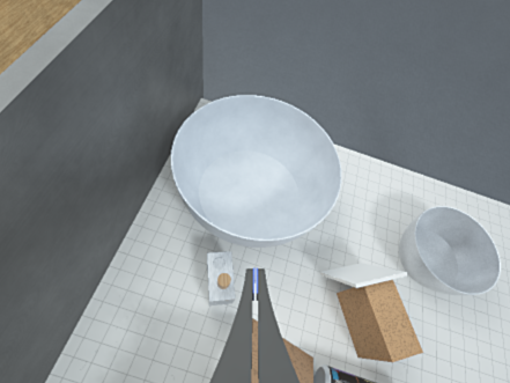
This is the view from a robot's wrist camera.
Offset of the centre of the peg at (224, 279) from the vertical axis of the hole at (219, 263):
0.028 meters
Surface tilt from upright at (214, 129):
17 deg
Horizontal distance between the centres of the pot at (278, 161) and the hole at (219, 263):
0.154 meters
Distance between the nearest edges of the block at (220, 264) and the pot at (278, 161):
0.011 meters
